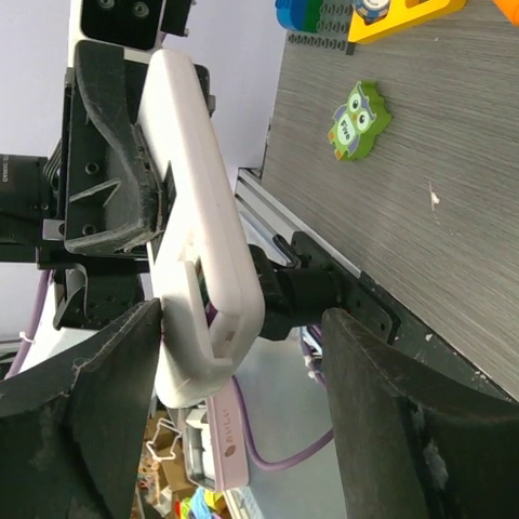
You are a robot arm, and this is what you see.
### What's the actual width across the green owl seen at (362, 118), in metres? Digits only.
0.071

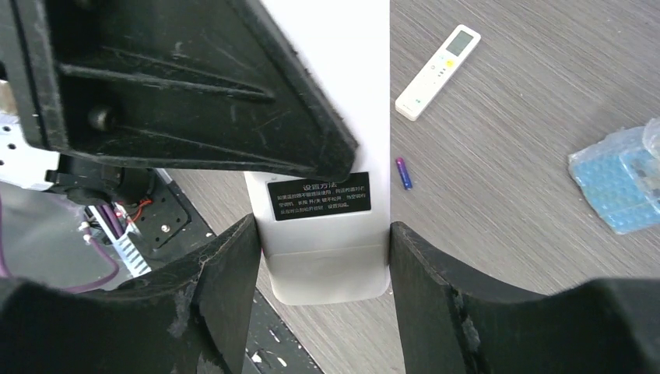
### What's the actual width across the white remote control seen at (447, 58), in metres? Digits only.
0.037

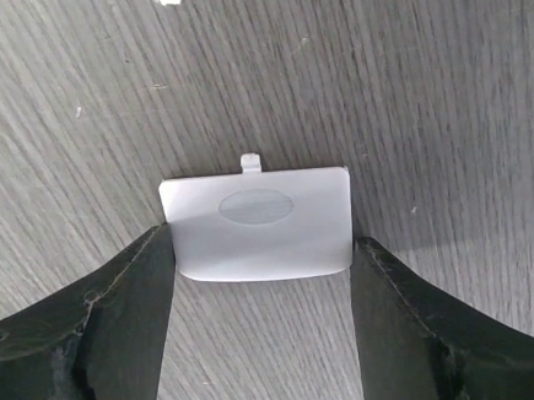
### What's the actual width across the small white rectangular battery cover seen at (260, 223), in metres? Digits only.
0.048

